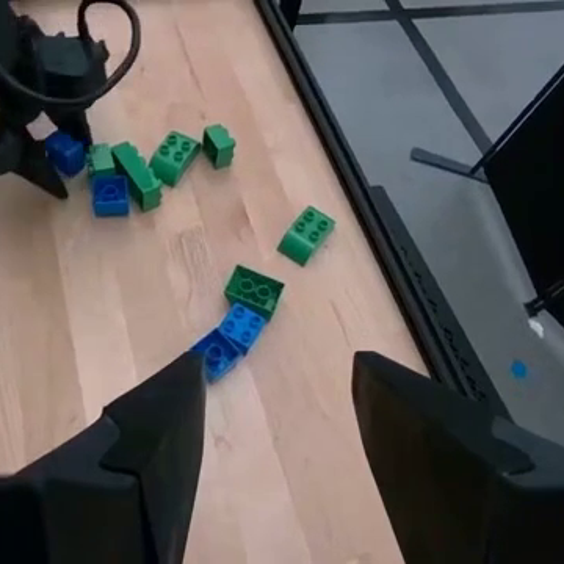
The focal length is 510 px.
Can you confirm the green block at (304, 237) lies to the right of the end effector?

Yes

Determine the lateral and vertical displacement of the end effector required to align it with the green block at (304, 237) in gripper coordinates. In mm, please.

To line the gripper up with the green block at (304, 237) in its own frame, it should move 54 mm to the right and 72 mm down.

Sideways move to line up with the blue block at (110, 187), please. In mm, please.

132 mm to the left, approximately.

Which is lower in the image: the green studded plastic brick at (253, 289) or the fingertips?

In the image, the fingertips appear lower than the green studded plastic brick at (253, 289).

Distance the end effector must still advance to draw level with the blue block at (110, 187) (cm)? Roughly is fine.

Something like 39 cm.

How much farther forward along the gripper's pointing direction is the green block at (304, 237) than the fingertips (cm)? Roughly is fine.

Approximately 38 cm.

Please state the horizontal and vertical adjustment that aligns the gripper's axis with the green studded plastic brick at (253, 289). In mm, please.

Aligning the claw with the green studded plastic brick at (253, 289) in gripper coordinates takes 3 mm to the right and 106 mm down.

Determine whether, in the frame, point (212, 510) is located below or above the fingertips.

In the frame, point (212, 510) is below the fingertips.

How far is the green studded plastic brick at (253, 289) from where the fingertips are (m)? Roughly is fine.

The green studded plastic brick at (253, 289) is 0.35 m away.

